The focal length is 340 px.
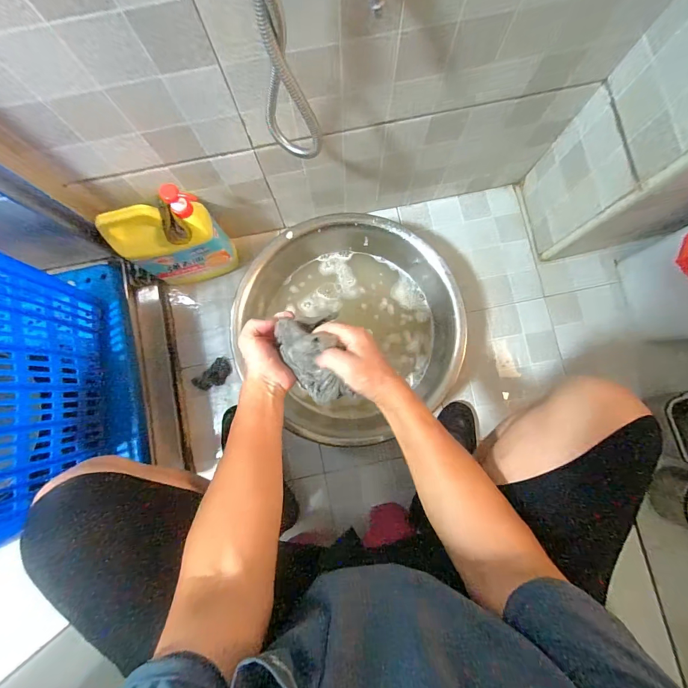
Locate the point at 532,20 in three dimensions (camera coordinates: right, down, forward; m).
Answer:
(0.247, -0.423, 0.447)

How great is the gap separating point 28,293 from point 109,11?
0.39 metres

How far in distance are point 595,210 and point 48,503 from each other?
92.8cm

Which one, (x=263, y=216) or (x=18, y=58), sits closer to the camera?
(x=18, y=58)

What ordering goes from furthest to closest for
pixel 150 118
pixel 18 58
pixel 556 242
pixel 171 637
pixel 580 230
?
pixel 556 242, pixel 580 230, pixel 150 118, pixel 18 58, pixel 171 637

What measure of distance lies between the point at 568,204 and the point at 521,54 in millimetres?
345

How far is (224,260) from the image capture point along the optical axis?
0.76m

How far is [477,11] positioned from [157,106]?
433 millimetres

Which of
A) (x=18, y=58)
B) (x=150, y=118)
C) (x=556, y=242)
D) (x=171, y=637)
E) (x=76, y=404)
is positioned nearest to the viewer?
(x=171, y=637)

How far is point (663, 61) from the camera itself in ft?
1.59

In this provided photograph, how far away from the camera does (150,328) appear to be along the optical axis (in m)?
0.81

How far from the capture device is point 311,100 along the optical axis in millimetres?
490

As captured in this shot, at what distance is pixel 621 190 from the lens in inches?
23.08

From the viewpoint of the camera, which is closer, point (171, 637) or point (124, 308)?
point (171, 637)

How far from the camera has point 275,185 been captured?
681 mm

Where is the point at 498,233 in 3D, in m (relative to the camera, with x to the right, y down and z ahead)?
(0.385, -0.274, 0.849)

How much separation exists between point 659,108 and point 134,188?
0.84 metres

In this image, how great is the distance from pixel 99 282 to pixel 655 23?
3.271ft

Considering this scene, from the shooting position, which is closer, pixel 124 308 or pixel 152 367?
pixel 124 308

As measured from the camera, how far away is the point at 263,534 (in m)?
0.37

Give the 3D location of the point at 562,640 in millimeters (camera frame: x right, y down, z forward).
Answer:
(165, 224, 258)

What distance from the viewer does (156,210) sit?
0.61 m

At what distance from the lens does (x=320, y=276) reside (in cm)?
78.7
